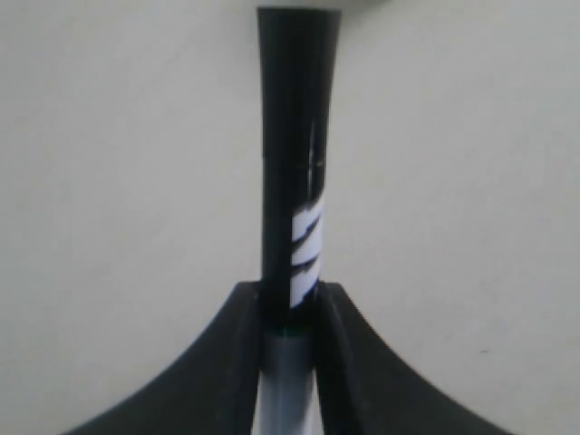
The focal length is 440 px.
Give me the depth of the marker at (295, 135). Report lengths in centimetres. 8.6 cm
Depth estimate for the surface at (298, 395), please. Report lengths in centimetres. 10.9 cm
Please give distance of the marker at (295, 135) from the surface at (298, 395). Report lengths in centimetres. 6.4 cm
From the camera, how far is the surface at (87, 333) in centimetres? 28.6 cm
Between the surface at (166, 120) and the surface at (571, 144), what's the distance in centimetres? 23.2 cm
